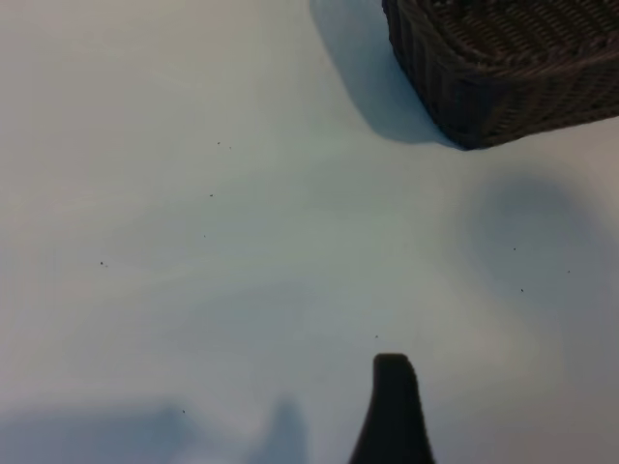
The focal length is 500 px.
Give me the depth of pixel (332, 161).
Somewhere near 10.8 in.
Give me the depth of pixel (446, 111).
Somewhere near 10.6 in.
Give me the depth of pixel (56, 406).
Somewhere near 8.3 in.
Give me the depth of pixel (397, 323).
Somewhere near 9.0 in.
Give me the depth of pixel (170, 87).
Somewhere near 11.9 in.
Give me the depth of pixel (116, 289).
Somewhere near 9.3 in.
